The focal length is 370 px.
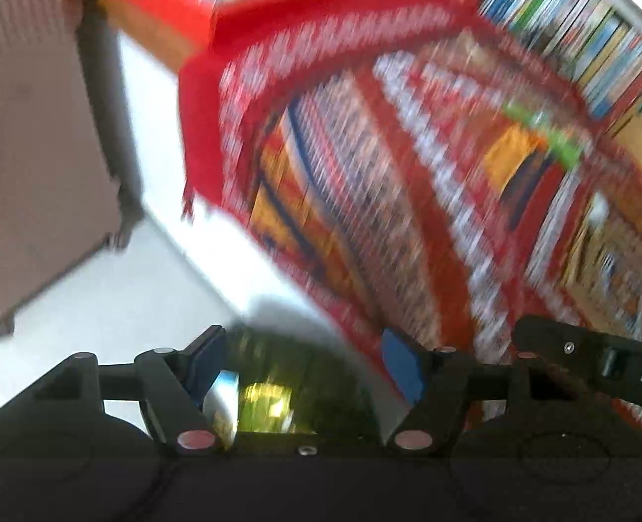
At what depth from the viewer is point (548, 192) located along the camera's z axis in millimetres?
369

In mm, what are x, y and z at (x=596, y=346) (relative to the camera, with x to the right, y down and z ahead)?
(119, 38, 124)

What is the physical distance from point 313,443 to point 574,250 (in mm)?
401

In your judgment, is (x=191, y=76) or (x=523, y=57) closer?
(x=191, y=76)

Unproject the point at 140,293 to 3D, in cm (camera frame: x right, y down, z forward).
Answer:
(-44.0, 8.4, 83.2)

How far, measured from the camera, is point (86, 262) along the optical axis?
2.683 feet

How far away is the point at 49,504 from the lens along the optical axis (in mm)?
36

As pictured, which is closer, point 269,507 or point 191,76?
point 269,507

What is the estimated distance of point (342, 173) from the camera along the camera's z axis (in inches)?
11.63

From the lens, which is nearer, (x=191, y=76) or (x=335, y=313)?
(x=191, y=76)

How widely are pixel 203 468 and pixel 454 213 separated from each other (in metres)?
0.30

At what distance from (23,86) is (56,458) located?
1.826 ft

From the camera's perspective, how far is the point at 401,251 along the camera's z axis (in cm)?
29.5

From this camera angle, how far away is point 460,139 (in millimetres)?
361

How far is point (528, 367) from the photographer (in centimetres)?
8.5

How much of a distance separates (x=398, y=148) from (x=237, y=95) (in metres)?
0.15

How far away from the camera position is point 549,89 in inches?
21.20
